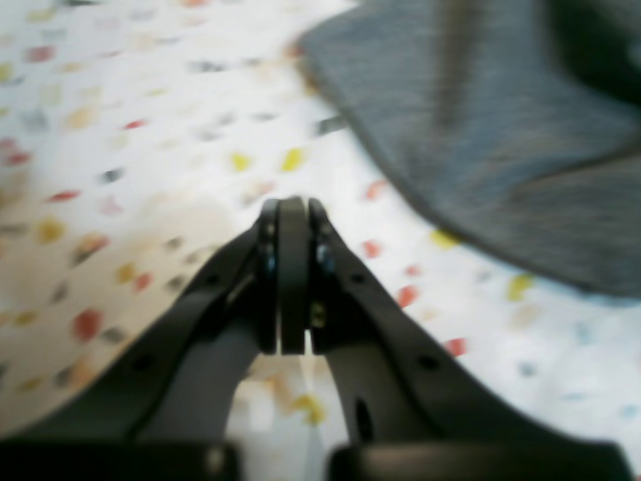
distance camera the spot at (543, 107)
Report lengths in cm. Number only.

16.3

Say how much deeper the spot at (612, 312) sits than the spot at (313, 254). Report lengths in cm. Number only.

4.9

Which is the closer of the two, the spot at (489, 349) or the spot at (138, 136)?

spot at (489, 349)

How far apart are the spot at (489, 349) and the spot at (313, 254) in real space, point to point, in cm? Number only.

9.0

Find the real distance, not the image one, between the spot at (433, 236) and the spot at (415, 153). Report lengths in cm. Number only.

3.6

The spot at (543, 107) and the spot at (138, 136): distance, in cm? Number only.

18.2

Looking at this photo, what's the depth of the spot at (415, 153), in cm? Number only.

16.0

